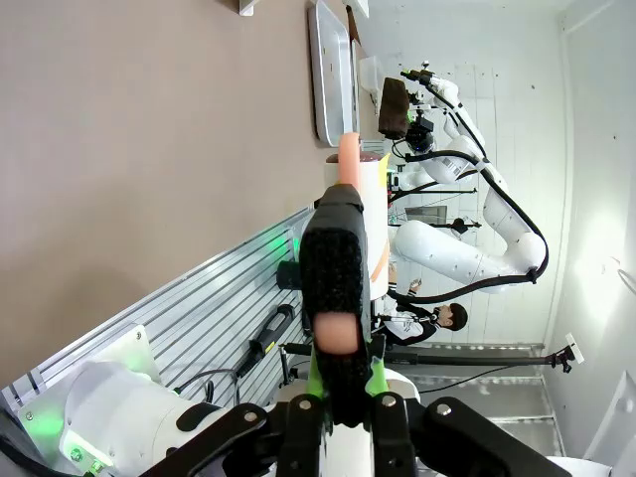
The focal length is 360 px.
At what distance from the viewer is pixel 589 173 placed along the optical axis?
9.603 ft

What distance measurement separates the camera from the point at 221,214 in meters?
0.445

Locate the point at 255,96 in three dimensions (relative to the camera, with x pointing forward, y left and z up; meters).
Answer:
(0.516, 0.094, 0.225)

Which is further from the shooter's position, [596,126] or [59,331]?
[596,126]

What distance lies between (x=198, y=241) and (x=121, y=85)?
0.642 ft

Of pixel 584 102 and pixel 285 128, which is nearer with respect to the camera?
pixel 285 128

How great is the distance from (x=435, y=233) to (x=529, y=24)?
3.846m

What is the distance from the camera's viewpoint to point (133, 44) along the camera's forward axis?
10.77 inches

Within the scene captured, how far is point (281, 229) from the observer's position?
3.192 feet

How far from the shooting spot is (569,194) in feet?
11.111

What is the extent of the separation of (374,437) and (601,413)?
357.2cm

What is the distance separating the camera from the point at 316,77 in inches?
29.00

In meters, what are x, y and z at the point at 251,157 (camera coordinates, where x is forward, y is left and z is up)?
(0.513, 0.096, 0.126)

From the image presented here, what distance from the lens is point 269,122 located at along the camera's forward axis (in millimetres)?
565

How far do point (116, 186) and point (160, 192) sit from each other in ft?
0.196

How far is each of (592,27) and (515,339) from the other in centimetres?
378.7

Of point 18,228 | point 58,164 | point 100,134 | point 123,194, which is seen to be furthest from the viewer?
point 123,194

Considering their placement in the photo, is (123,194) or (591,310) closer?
(123,194)

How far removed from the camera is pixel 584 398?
8.474 feet

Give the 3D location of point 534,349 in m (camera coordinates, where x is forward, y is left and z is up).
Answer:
(3.971, -2.811, -1.370)

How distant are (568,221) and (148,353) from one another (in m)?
4.372

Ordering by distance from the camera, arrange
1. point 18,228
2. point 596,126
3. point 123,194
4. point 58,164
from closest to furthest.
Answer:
1. point 18,228
2. point 58,164
3. point 123,194
4. point 596,126

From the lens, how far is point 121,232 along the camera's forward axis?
0.288 meters
